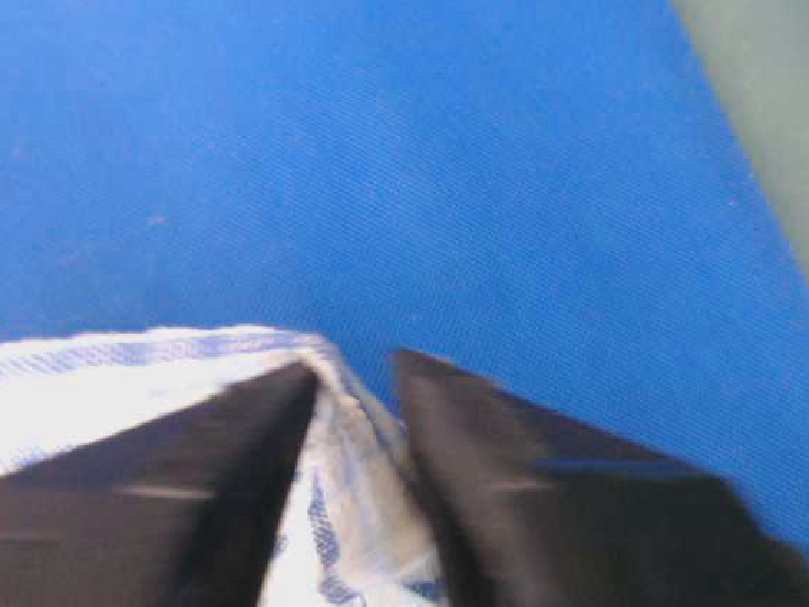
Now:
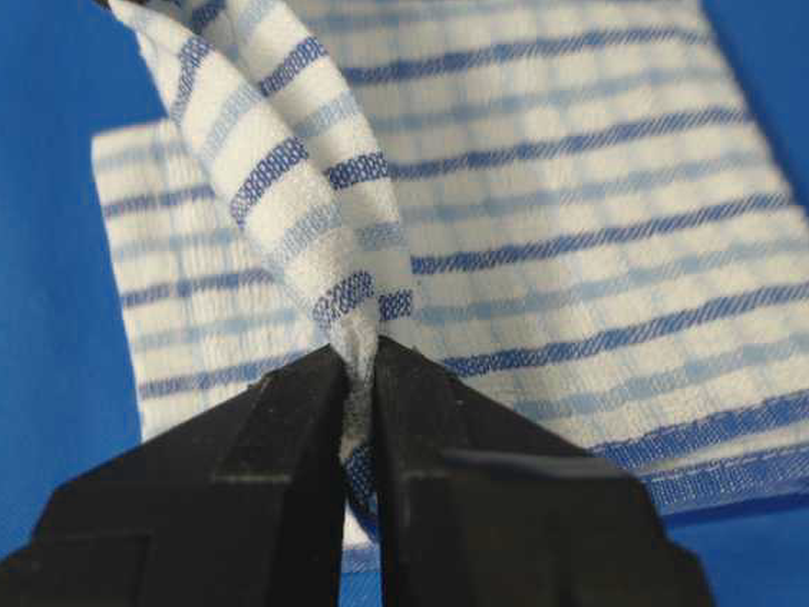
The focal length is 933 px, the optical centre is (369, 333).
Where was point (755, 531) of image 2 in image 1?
out of view
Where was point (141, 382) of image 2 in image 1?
out of view
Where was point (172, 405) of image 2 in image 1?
out of view
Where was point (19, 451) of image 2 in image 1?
out of view
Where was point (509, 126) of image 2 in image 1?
out of view
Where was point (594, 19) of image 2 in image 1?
out of view
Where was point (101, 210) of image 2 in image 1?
out of view
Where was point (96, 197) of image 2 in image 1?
out of view
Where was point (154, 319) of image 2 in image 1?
out of view
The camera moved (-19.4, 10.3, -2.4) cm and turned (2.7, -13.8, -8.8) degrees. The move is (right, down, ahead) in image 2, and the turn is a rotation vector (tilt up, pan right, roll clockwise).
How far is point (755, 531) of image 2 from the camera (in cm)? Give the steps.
In image 1: out of view, so can't triangulate
Depth ≈ 22.3 cm
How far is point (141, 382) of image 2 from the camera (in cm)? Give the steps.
In image 1: out of view, so can't triangulate
Depth ≈ 24.6 cm
